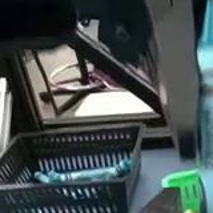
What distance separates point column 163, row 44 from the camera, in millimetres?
about 119mm
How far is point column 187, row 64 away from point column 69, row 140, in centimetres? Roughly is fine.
about 41cm
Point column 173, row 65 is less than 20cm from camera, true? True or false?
true
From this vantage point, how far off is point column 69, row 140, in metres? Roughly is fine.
about 0.51m
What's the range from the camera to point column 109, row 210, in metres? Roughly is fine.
about 0.42m
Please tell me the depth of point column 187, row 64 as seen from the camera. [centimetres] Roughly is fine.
about 11cm
